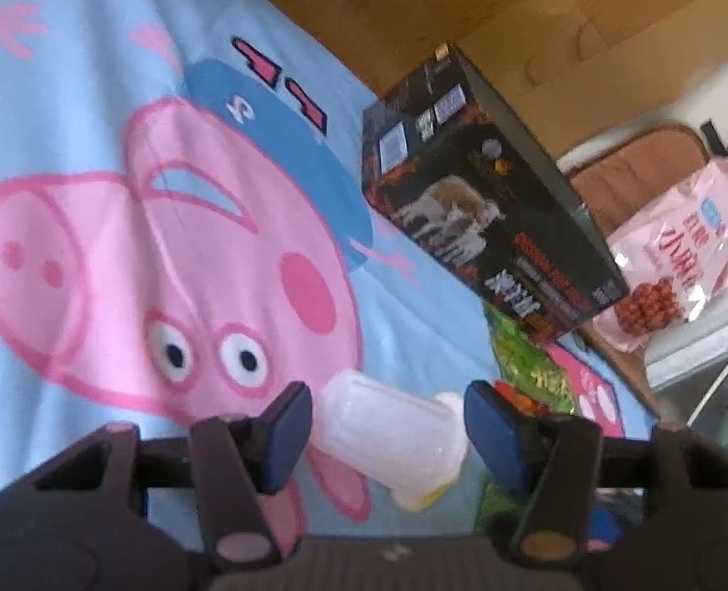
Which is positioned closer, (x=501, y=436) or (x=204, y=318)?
(x=501, y=436)

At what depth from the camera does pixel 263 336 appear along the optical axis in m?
0.177

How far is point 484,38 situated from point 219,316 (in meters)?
0.360

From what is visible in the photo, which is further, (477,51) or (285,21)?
(477,51)

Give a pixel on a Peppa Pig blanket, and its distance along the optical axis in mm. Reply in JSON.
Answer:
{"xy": [38, 157], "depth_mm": 134}

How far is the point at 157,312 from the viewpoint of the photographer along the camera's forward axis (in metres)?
0.147

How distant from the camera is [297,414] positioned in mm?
123

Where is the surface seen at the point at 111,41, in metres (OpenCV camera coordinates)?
(-0.108, -0.105, 0.178)

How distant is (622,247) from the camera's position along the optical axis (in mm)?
490

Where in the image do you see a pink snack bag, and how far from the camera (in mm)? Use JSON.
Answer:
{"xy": [676, 256], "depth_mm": 467}

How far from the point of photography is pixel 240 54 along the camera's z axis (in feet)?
0.843

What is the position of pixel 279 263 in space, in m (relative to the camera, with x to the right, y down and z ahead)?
(-0.033, -0.012, 0.202)

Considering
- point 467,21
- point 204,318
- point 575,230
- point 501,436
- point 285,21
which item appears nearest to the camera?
point 501,436

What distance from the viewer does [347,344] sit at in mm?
210

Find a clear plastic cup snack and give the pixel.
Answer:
(395, 431)

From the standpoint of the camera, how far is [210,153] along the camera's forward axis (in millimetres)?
198

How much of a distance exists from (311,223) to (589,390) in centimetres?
31.8

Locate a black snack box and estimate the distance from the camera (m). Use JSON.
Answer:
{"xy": [488, 207], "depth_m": 0.284}

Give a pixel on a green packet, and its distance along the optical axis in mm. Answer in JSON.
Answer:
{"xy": [527, 370], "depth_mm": 327}

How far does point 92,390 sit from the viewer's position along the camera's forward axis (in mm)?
119

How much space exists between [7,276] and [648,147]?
21.85 inches

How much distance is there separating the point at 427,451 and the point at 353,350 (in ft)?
0.225
